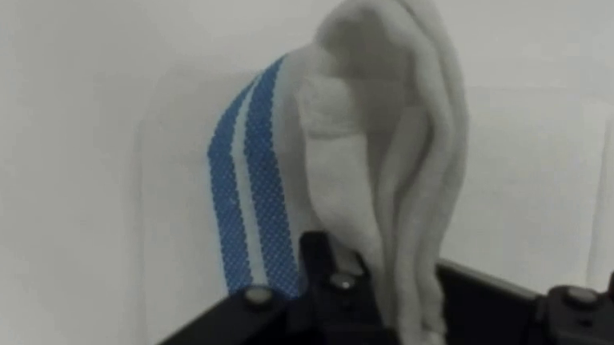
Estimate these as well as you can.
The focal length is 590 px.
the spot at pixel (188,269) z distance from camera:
9 inches.
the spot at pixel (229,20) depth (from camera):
9 inches.
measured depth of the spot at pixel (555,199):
11 inches.
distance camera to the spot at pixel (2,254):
8 inches.
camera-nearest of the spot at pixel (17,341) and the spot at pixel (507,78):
The spot at pixel (17,341).
